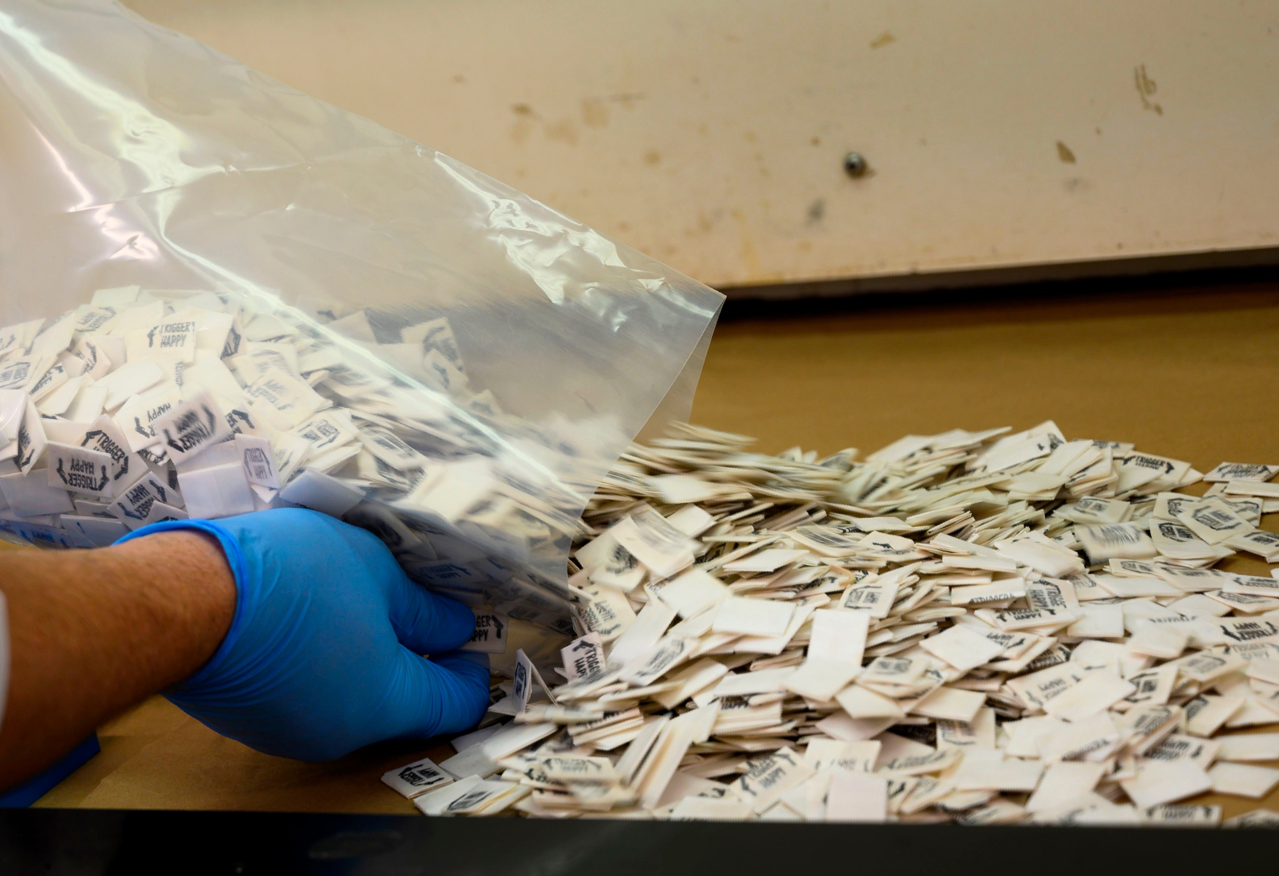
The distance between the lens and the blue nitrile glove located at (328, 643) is 43cm.
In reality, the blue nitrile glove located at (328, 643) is 10cm wide.
